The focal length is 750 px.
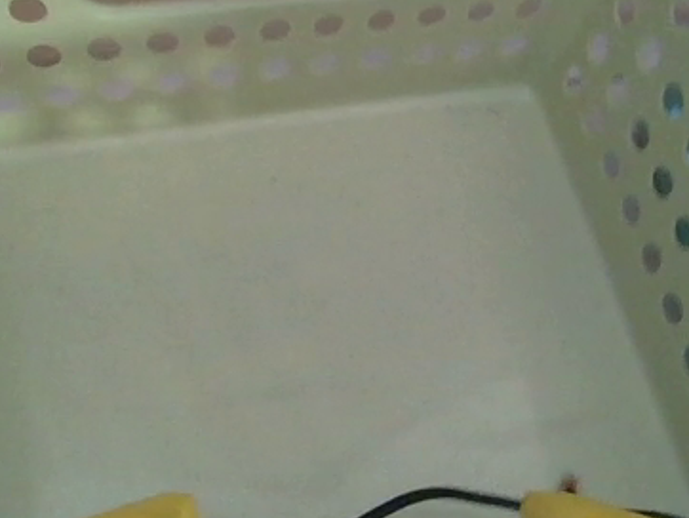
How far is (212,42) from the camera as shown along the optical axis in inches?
7.68

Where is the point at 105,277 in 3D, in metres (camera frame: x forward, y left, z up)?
(0.199, 0.063, -0.005)

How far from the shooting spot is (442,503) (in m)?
0.187

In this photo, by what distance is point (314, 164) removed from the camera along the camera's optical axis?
22.0 cm

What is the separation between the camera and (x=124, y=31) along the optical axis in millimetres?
185

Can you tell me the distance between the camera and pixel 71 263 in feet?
0.652

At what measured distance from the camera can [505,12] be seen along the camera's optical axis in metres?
0.209

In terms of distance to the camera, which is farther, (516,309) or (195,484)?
(516,309)

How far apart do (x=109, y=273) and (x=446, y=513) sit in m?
0.107

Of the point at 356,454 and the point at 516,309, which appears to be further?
the point at 516,309

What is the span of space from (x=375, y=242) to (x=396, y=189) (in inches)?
0.74

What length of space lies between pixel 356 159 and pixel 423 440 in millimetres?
84

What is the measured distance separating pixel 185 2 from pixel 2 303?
0.089 m

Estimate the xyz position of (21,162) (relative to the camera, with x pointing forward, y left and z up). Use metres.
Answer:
(0.207, 0.090, 0.027)

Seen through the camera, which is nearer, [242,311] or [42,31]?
[42,31]

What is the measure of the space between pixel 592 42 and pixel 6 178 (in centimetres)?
16.6

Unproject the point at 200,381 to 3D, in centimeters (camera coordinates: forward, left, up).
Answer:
(19.2, 3.7, -3.1)

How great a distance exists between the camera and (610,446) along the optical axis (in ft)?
0.651

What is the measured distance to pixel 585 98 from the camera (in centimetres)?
21.6

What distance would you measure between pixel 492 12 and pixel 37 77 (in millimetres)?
123

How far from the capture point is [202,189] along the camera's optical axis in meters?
0.213
